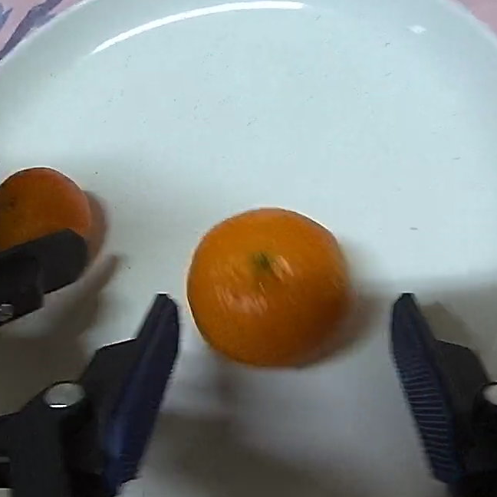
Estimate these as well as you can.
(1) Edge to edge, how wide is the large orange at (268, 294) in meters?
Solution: About 0.043 m
